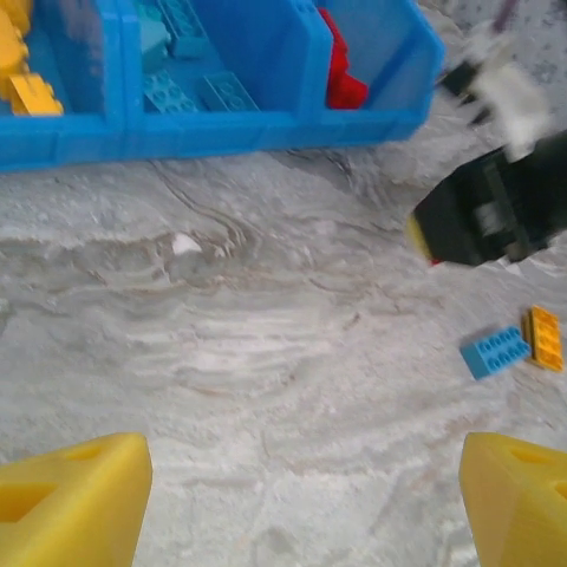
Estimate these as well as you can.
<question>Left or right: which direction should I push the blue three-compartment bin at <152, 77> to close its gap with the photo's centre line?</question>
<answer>Right</answer>
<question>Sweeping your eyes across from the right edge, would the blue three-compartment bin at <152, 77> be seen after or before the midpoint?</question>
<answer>After</answer>
